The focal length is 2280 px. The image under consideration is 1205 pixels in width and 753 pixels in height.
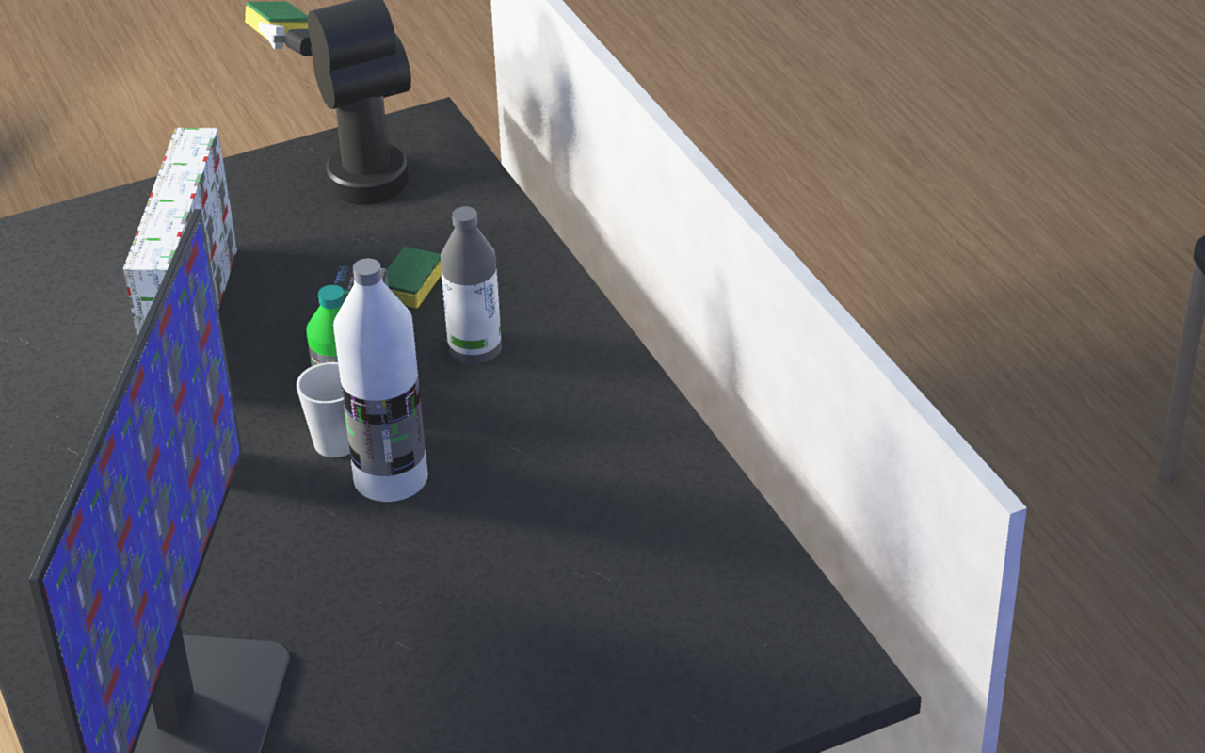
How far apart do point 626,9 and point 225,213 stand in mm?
1962

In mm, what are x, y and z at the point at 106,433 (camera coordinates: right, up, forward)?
(-451, -52, 2074)

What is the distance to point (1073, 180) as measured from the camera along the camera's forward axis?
14.026ft

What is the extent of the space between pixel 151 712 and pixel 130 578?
0.990ft

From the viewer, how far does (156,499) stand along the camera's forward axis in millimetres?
2234

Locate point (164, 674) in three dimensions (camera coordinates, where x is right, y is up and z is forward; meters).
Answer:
(-0.450, -0.306, 2.343)

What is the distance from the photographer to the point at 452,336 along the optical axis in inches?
112.43

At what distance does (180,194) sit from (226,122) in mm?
1707

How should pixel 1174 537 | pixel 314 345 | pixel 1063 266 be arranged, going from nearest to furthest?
pixel 314 345
pixel 1174 537
pixel 1063 266

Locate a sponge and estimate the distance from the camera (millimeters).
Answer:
(275, 15), 3343 millimeters

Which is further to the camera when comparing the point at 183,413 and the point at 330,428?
the point at 330,428

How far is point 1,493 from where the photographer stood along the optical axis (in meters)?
2.705

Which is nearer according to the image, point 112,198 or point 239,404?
point 239,404

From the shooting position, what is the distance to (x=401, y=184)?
10.350ft

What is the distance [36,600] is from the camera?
1933 mm

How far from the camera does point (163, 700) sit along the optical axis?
7.773 feet

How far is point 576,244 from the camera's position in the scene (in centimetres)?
327.0

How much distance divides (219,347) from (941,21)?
265.4cm
